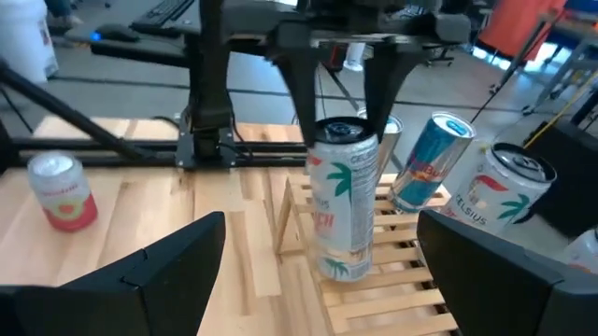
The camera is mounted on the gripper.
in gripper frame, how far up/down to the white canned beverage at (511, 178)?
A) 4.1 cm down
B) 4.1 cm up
A

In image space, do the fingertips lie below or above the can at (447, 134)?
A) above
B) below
B

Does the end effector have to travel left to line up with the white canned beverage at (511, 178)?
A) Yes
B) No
B

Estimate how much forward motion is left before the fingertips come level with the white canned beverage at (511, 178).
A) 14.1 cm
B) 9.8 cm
A

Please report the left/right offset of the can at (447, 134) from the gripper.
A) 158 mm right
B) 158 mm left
A

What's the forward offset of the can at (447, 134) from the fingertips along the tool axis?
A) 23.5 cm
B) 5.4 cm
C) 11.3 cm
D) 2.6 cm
A

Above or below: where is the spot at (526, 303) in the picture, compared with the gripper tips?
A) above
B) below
B

